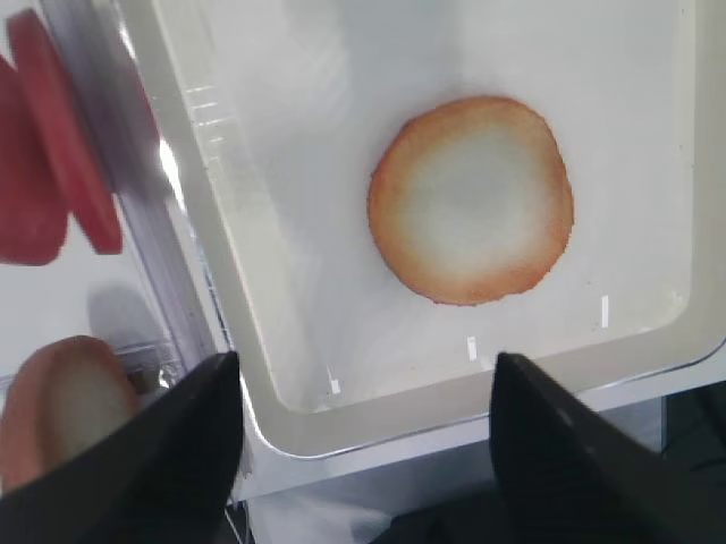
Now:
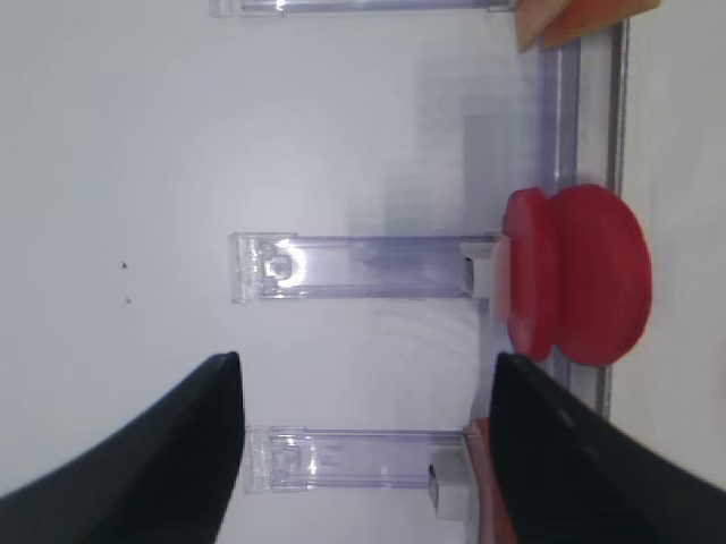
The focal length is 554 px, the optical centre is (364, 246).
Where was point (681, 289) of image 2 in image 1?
[283, 132]
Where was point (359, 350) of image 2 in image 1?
out of view
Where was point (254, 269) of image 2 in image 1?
out of view
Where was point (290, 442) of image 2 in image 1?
out of view
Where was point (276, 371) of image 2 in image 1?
out of view
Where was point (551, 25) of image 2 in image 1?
out of view
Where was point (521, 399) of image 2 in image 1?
on the gripper
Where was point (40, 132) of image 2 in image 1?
out of view
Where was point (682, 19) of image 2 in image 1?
out of view
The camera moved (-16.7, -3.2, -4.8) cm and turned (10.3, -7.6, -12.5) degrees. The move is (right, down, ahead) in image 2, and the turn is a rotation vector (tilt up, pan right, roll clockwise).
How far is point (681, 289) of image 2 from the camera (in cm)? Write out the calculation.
In image 1: (283, 132)
Lens distortion: small
With the camera's turn undone = (283, 132) rotated by (-10.3, 7.6, 12.5) degrees = (373, 227)
Shift in x = 373 - 681 = -308 px
Pixels from centre = 373 - 364 = 9 px
Depth = (focal length × move right - pixels from centre × move ahead) / shift = (554 × (-16.7) - 9 × (-4.8)) / (-308) = (-9251.8 - (-43.2)) / (-308) = -9208.6 / (-308) = 29.9 cm
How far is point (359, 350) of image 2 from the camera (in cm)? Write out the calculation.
In image 1: out of view, so can't triangulate
Estimated depth ≈ 31.7 cm
